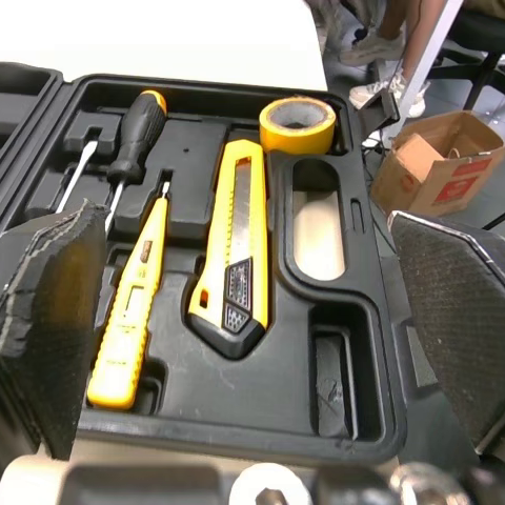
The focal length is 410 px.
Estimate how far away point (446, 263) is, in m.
0.078
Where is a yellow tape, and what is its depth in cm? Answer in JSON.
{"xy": [297, 123], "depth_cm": 25.8}
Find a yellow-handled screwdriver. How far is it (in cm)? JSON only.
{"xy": [112, 388], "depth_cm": 16.2}
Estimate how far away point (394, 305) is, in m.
0.201
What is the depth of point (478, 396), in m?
0.070
